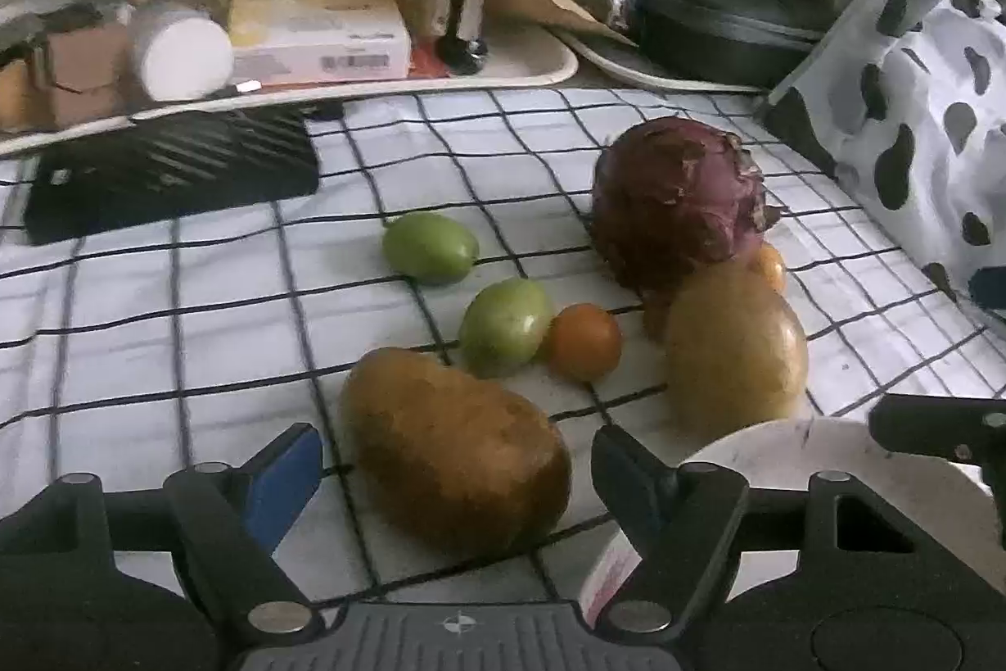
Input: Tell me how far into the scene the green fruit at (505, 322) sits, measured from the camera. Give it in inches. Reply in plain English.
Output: From the lens, the green fruit at (505, 322) is about 7.9 inches away.
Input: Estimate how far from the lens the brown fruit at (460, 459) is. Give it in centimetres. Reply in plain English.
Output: Looking through the camera, the brown fruit at (460, 459) is about 14.7 centimetres away.
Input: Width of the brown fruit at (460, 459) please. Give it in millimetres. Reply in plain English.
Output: To grasp the brown fruit at (460, 459), the gripper must open about 46 millimetres.
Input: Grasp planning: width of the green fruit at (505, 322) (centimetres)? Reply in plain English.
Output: A grasp on the green fruit at (505, 322) requires a jaw opening of about 3.4 centimetres.
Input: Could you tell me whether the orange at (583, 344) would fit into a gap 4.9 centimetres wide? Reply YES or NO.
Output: YES
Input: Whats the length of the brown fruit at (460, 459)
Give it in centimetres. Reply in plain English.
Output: The real-world length of the brown fruit at (460, 459) comes to approximately 6.6 centimetres.
